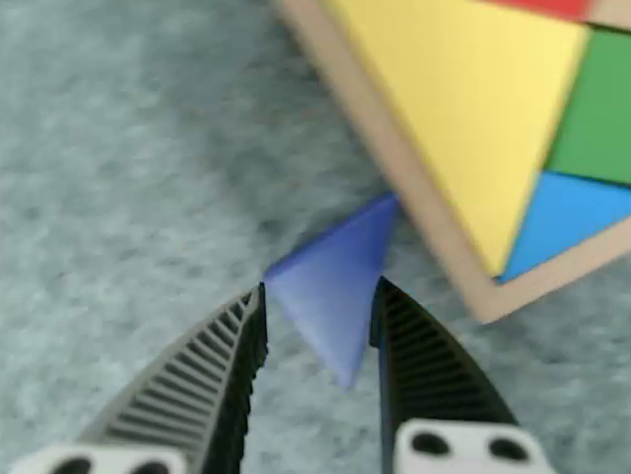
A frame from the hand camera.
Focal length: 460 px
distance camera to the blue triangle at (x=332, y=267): 14.1 cm
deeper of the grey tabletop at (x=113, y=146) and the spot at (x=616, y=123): the grey tabletop at (x=113, y=146)
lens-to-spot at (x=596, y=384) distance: 14.5 cm
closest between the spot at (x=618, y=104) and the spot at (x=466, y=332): the spot at (x=618, y=104)
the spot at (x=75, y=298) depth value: 15.3 cm
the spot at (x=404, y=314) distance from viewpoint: 11.4 cm
